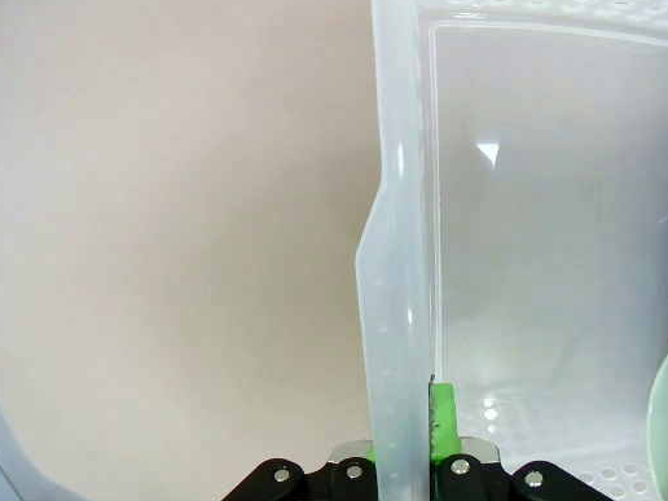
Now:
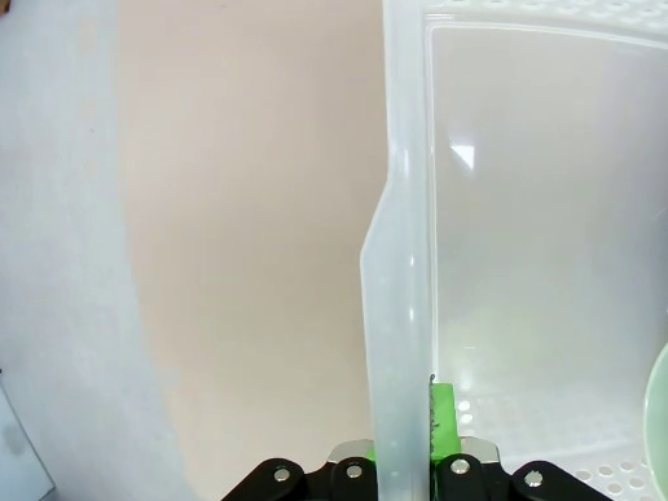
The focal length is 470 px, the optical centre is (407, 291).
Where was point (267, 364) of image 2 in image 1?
[19, 347]
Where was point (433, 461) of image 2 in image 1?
on the gripper
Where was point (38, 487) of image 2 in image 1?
out of view
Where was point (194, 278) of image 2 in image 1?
out of view
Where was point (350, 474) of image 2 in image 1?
on the gripper
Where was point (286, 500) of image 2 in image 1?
on the gripper
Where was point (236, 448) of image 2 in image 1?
[32, 419]
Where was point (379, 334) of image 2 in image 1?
moved
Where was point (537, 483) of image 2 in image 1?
on the gripper
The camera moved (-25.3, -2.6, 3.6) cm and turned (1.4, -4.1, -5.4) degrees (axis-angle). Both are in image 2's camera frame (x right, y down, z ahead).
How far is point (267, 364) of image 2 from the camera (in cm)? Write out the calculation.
Match in image 1: (19, 347)
Lens distortion: too large to triangulate
Depth: about 33.2 cm
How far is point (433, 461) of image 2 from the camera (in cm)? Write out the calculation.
Match in image 1: it moves with the camera, so can't triangulate
Depth: about 11.7 cm
